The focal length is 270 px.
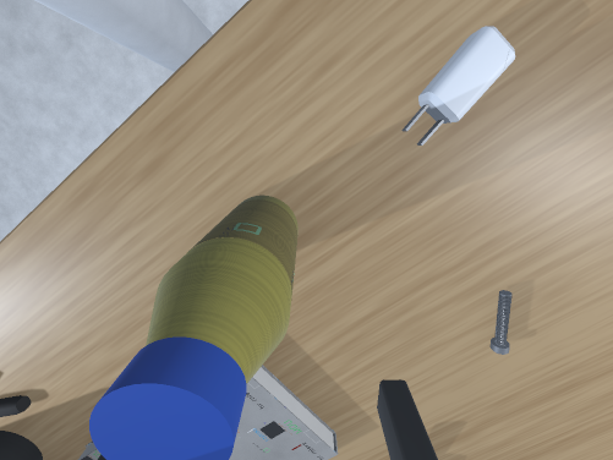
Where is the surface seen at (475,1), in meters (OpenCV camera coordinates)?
(0.093, -0.126, 0.149)

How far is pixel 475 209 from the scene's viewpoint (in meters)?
0.186

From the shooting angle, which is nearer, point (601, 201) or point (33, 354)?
point (601, 201)

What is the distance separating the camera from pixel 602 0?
149 mm

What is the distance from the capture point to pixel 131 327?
0.715ft

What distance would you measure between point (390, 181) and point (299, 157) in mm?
63

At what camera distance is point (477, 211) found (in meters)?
0.186

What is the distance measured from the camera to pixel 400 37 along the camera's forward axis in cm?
15.5

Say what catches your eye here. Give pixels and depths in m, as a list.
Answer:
- bottle (192, 374): 0.056 m
- plug (464, 78): 0.142 m
- bolt (502, 323): 0.204 m

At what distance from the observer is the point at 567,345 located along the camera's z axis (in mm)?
222

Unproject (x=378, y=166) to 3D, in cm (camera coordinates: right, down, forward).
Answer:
(4.8, -4.1, 17.7)

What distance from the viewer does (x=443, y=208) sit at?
0.610 ft

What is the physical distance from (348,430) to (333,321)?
123 millimetres

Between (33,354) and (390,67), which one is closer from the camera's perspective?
(390,67)

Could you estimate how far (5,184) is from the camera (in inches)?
37.90

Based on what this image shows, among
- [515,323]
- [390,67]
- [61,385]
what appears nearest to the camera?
[390,67]

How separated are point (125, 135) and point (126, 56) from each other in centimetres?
92.8

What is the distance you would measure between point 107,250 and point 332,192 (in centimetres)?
16.8
